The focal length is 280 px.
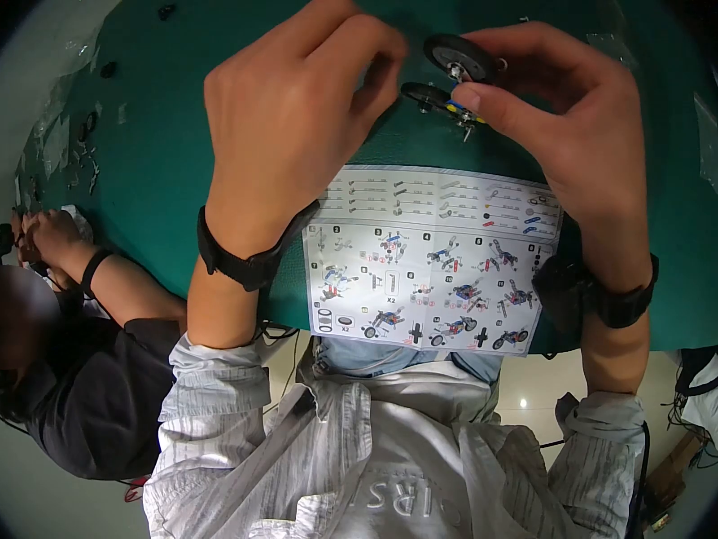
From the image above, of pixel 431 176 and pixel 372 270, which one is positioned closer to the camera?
pixel 431 176

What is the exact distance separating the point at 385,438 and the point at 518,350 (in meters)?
0.17

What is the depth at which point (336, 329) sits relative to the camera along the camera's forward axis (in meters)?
0.28

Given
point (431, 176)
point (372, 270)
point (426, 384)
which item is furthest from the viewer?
point (426, 384)

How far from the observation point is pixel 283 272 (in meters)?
0.27

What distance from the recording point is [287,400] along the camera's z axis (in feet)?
0.96

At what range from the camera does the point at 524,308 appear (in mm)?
226

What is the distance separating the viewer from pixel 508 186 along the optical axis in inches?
7.58

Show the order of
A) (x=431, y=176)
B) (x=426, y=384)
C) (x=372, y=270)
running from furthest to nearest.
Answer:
(x=426, y=384) → (x=372, y=270) → (x=431, y=176)

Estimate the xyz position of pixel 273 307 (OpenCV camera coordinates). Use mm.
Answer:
(-95, 42, 293)

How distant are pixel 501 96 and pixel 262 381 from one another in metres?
0.34

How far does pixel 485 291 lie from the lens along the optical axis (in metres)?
0.23

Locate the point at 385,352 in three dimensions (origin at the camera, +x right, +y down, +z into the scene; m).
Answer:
(0.039, 0.122, 0.396)

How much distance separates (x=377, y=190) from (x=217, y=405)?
251 mm

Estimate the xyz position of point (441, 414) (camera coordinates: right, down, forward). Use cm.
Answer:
(12.8, 22.0, 36.9)

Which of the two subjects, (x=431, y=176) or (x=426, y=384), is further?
(x=426, y=384)

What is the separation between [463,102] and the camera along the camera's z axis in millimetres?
114

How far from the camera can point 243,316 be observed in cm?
24.0

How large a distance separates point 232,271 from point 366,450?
0.705ft

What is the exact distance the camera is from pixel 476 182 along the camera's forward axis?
199 millimetres

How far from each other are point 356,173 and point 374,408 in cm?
28.0

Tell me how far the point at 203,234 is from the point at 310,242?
10.3 centimetres
